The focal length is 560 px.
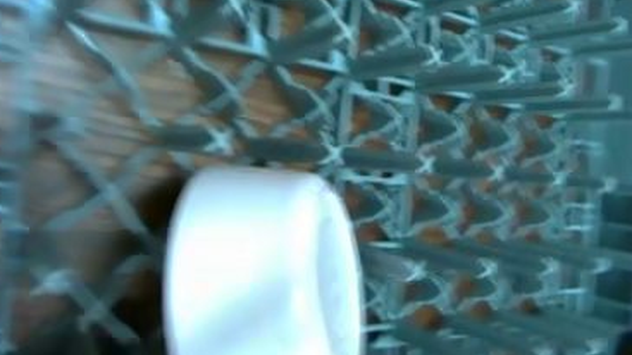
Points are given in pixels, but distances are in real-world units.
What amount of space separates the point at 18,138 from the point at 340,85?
169 millimetres

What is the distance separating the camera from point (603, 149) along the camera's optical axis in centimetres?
45.2

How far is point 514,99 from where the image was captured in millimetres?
355

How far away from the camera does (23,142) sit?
10.08 inches

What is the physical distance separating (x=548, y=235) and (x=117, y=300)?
1.050 feet

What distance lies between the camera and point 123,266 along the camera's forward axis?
0.278 m

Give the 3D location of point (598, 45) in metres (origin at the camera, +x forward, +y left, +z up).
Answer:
(0.406, -0.216, 0.100)

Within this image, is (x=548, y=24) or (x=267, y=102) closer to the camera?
(x=267, y=102)

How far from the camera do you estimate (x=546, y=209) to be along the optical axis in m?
0.429

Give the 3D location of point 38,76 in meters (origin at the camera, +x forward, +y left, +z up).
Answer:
(0.258, 0.124, 0.046)

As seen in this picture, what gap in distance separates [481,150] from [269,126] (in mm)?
163

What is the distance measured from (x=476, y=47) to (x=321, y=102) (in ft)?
0.459

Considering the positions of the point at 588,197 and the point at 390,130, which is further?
the point at 588,197

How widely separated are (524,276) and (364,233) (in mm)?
145

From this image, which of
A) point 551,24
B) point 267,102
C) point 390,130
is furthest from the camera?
point 551,24

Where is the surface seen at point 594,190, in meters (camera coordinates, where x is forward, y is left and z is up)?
(0.448, -0.232, -0.011)

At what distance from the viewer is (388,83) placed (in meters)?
0.348

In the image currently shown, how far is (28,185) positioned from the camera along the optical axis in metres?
0.257

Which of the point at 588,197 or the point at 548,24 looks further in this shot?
the point at 588,197

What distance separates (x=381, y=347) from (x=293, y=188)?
169mm

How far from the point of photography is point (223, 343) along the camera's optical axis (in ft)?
0.706

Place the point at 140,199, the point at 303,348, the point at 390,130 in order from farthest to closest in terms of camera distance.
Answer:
the point at 390,130, the point at 140,199, the point at 303,348

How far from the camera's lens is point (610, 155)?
0.448 metres
